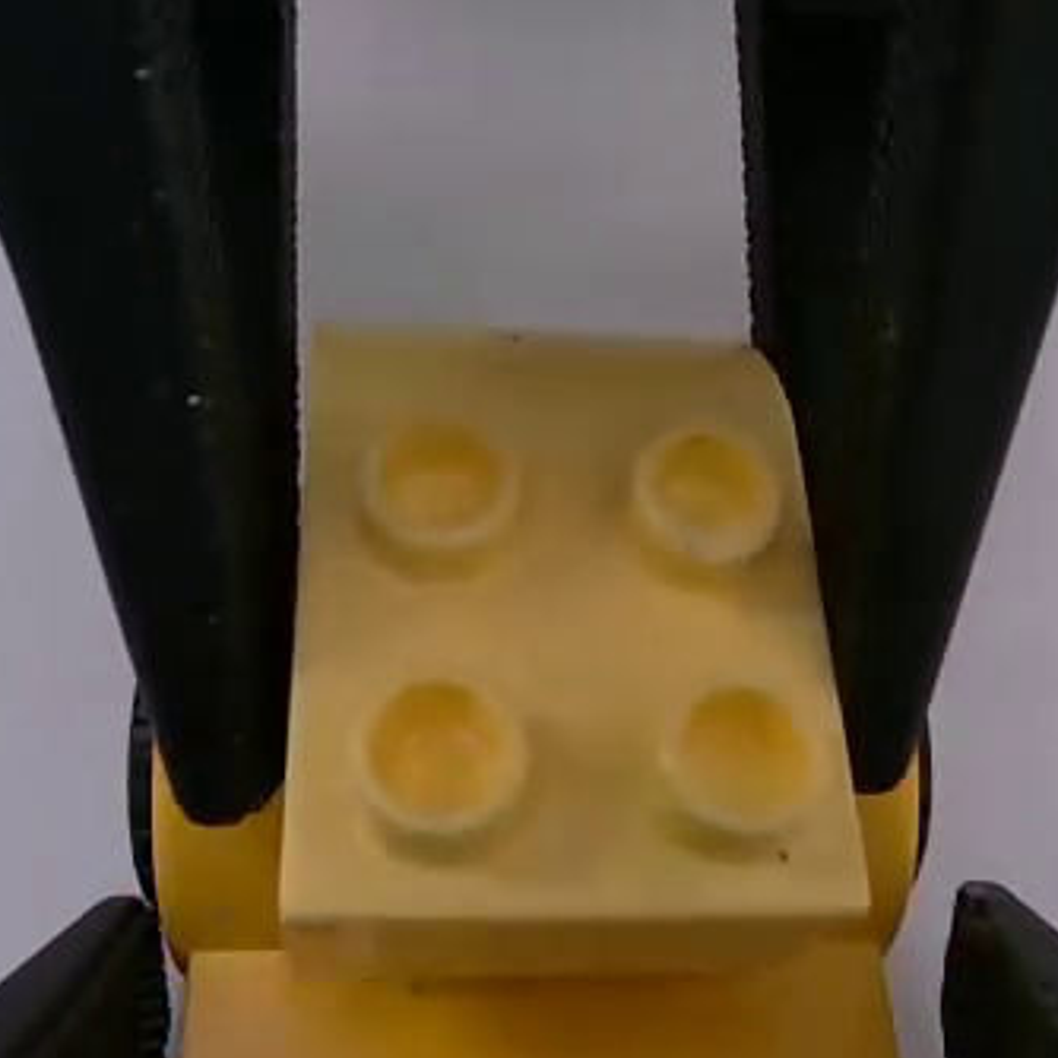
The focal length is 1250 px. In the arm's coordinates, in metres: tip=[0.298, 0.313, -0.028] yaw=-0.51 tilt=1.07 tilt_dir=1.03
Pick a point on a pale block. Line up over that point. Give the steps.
Pale block: pixel (571, 644)
Where the gripper would land: (551, 970)
Offset right in the picture ≈ 0.000 m
Offset up in the picture ≈ 0.010 m
Picture right, in the arm's axes = (cos(yaw), sin(yaw)) = (cos(-0.51), sin(-0.51)) = (0.873, -0.488)
Picture up, in the arm's axes = (-sin(yaw), cos(yaw)) = (0.488, 0.873)
Move = offset right * picture right + offset up * picture up = 0.000 * (0.873, -0.488) + 0.010 * (0.488, 0.873) = (0.005, 0.009) m
New position = tip + move = (0.298, 0.313) + (0.005, 0.009) = (0.303, 0.322) m
Distance to move = sqrt(0.005^2 + 0.009^2) = 0.010 m
Lined up to begin with (within 0.02 m)? 0.010 < 0.02, so yes
